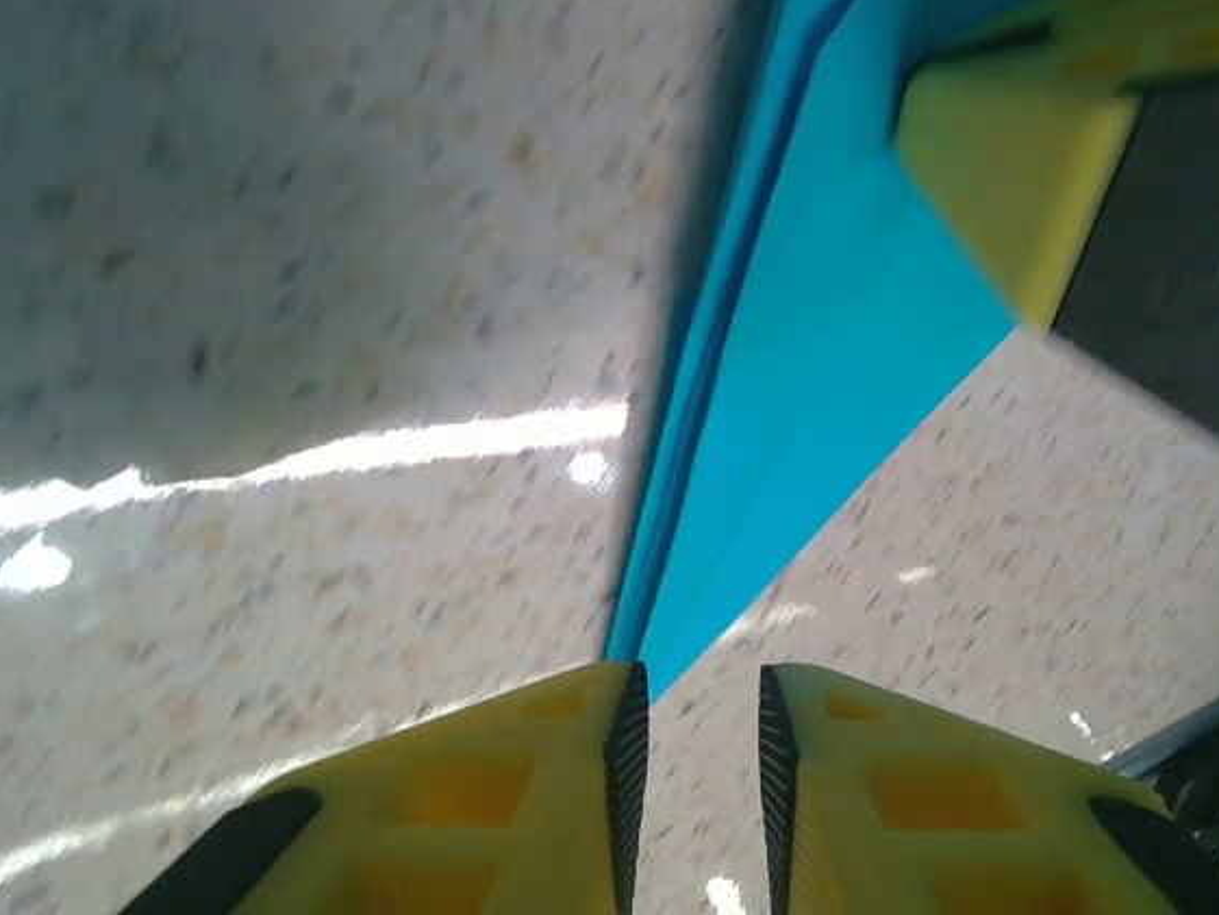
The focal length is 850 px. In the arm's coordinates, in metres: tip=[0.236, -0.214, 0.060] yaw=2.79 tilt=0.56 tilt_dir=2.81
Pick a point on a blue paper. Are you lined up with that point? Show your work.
Blue paper: at (844, 316)
Spot straight below the gripper: (529, 487)
Error right in the picture ~ 0.060 m
Error up in the picture ~ 0.018 m
Picture right, in the arm's axes = (cos(yaw), sin(yaw)) = (cos(2.79), sin(2.79)) = (-0.939, 0.344)
Picture up, in the arm's axes = (-sin(yaw), cos(yaw)) = (-0.344, -0.939)
Move = error right * picture right + error up * picture up = 0.060 * (-0.939, 0.344) + 0.018 * (-0.344, -0.939) = (-0.063, 0.004) m
Target = tip + move = (0.236, -0.214) + (-0.063, 0.004) = (0.173, -0.210) m
Length of the move = sqrt((-0.063)**2 + 0.004**2) = 0.063 m
Lined up (within 0.02 m)? 0.063 >= 0.02, so no
